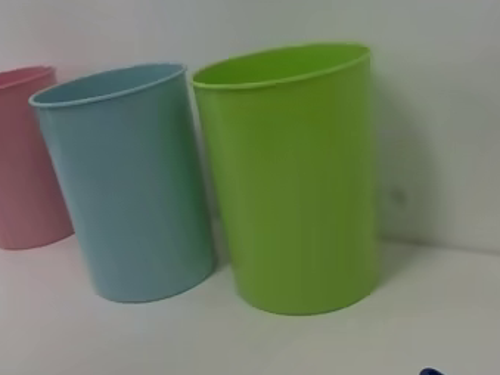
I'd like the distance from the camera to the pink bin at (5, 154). Around 29.7 inches.
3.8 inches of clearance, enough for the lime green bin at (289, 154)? No.
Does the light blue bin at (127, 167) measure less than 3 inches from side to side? No.
